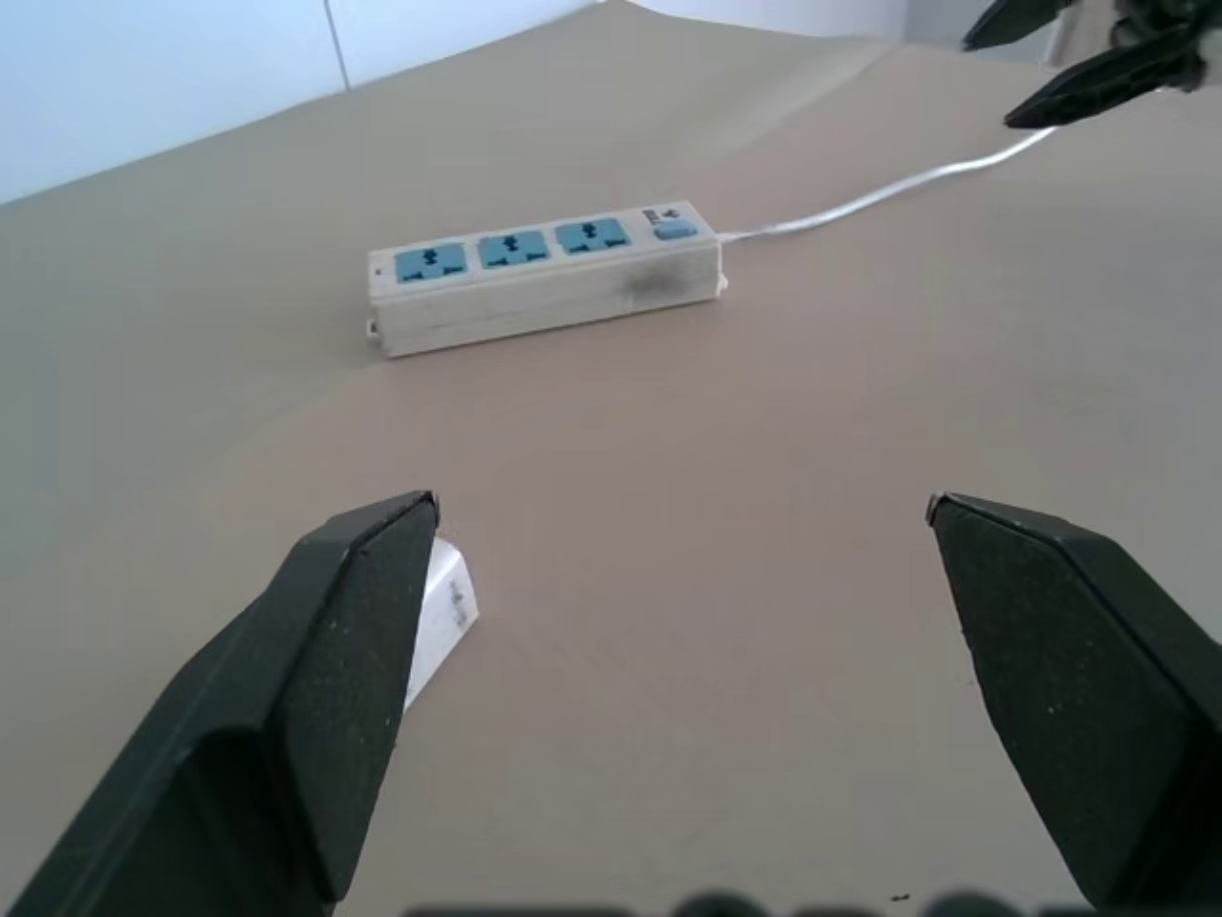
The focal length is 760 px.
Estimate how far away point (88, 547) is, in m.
0.286
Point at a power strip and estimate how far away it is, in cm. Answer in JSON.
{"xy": [455, 291], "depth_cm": 35.3}
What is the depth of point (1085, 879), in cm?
7.0
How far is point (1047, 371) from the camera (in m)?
0.336
